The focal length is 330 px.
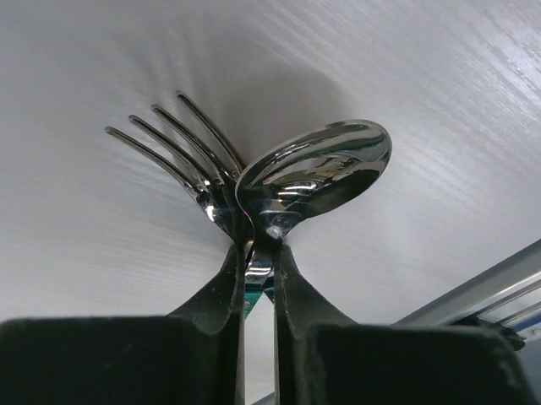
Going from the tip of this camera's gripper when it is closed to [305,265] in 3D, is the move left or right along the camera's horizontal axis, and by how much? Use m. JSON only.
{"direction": "right", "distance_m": 0.021}

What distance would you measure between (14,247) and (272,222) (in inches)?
4.13

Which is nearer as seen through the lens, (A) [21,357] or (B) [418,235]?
(A) [21,357]

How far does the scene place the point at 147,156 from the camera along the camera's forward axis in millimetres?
106

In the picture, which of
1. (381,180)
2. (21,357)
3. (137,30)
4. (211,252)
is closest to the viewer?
(21,357)

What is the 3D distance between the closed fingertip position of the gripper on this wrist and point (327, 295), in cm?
5.8

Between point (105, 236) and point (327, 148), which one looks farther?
point (105, 236)

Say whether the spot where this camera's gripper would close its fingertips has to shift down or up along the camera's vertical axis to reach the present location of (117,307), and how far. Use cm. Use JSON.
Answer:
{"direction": "down", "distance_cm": 3.3}

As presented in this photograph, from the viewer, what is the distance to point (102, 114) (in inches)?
3.76

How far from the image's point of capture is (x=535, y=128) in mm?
114

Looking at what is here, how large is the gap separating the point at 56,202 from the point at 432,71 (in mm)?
132

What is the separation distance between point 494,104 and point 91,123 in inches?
4.94

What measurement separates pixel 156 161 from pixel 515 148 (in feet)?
0.419

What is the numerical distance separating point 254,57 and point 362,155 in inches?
1.73

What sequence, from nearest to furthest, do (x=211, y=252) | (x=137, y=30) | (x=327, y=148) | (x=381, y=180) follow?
(x=137, y=30)
(x=327, y=148)
(x=381, y=180)
(x=211, y=252)

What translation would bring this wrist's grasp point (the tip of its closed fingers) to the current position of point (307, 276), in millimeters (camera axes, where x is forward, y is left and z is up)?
(18, -22, -16)

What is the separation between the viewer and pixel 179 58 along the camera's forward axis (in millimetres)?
87

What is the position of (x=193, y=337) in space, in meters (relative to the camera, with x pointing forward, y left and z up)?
(0.034, 0.008, -0.013)

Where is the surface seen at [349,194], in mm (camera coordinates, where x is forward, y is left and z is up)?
(113, -27, 4)

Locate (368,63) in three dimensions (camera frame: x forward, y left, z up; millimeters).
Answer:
(92, -28, 40)

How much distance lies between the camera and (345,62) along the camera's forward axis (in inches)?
3.61

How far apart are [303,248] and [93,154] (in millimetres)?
92

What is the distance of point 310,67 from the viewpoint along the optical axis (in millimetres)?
92

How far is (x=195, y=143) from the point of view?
0.338ft

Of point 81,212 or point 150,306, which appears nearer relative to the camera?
point 81,212

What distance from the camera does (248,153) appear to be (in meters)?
0.109

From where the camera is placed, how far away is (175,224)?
0.427 feet
